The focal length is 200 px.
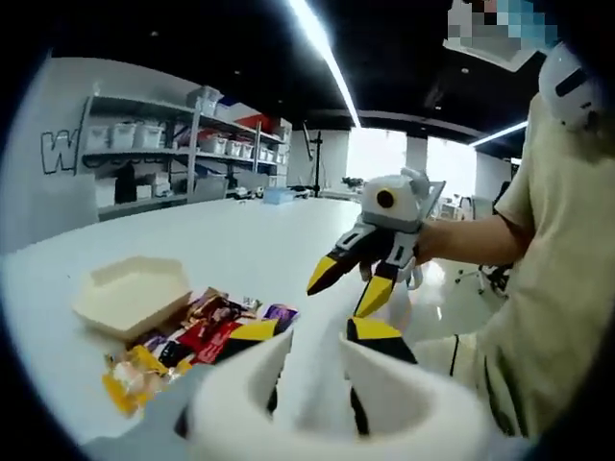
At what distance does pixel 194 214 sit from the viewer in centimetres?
84.7

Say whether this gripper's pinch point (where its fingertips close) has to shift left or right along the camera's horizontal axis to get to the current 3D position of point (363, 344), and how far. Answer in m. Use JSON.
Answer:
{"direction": "right", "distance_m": 0.026}

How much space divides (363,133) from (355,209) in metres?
4.653

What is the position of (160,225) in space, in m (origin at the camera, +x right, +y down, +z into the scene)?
(-0.575, -0.022, 0.619)

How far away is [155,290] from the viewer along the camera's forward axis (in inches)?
9.40

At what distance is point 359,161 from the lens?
517.9 centimetres

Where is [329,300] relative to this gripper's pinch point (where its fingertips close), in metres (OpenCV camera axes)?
(0.030, 0.055, 0.170)

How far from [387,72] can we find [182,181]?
3552mm

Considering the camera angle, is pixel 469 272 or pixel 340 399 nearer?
pixel 340 399

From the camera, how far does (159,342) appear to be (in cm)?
14.7

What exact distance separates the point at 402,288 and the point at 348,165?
5356 millimetres

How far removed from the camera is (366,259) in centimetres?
26.7

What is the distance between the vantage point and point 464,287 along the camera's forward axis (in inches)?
69.47

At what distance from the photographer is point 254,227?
690 millimetres

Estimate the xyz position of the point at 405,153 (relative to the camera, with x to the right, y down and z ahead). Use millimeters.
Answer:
(2541, -2108, 4792)

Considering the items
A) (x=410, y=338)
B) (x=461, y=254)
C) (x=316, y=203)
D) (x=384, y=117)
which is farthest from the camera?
(x=384, y=117)

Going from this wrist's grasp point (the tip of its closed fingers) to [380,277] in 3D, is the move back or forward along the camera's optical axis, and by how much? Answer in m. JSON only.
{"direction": "forward", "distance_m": 0.066}

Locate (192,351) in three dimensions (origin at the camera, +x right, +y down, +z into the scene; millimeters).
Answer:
(-119, 121, 151)

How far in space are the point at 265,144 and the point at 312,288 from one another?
14.628 feet

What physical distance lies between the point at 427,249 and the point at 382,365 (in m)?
0.248

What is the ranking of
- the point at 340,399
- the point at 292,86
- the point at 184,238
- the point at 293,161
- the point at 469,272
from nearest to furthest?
1. the point at 340,399
2. the point at 184,238
3. the point at 469,272
4. the point at 292,86
5. the point at 293,161

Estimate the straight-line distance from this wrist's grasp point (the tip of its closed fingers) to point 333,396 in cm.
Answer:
9.8

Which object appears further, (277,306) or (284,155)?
(284,155)

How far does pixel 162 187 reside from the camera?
1.950m

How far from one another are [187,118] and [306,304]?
2909mm

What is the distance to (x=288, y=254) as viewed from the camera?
46.6 centimetres

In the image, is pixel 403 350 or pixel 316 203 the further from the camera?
pixel 316 203
